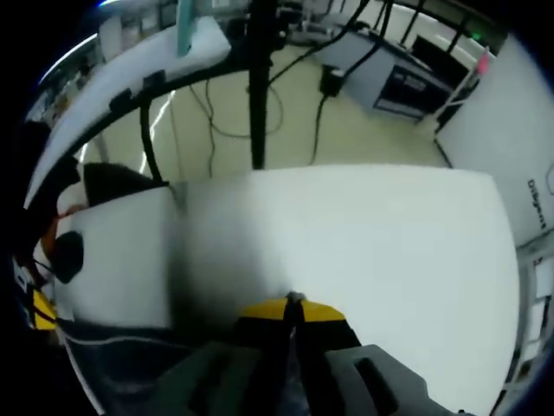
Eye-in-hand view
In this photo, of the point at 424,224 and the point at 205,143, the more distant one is the point at 205,143.
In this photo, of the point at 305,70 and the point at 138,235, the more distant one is the point at 305,70.
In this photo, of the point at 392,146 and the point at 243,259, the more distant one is the point at 392,146.
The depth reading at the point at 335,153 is 124cm.
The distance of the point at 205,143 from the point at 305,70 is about 163cm.
